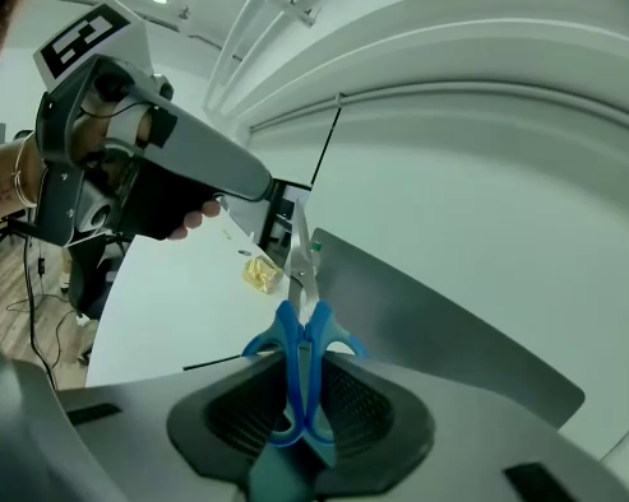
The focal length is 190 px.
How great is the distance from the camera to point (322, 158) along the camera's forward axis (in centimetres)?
115.5

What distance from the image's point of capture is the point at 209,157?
0.314 feet

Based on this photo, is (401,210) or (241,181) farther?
(401,210)

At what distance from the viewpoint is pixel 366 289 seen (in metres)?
0.496

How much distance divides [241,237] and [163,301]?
28.85 inches

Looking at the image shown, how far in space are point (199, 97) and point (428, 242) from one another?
11.869 ft

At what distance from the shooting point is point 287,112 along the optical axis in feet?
5.079

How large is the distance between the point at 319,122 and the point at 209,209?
1.405 metres

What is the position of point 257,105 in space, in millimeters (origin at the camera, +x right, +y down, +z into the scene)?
(-619, -1618, 1800)

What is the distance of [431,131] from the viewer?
0.647 meters

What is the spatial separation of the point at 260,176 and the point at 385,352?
0.480 meters

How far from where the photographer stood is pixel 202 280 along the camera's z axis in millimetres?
548

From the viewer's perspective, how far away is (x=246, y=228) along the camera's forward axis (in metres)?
1.179

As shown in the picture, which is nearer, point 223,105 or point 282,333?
point 282,333

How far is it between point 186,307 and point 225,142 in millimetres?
465

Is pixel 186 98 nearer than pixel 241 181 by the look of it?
No

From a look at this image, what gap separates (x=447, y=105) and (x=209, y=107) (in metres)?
3.212

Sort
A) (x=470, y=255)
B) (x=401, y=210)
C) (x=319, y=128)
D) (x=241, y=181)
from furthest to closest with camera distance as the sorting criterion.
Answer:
1. (x=319, y=128)
2. (x=401, y=210)
3. (x=470, y=255)
4. (x=241, y=181)

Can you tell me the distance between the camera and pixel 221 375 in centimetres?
7.1

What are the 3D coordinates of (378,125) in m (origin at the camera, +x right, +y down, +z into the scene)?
(0.320, -0.632, 0.853)

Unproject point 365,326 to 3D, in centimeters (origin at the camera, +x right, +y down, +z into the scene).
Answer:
(13.8, 20.3, 48.4)

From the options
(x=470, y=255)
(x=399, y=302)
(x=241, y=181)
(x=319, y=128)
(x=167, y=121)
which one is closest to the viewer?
(x=167, y=121)

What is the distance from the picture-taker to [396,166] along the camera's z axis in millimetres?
763
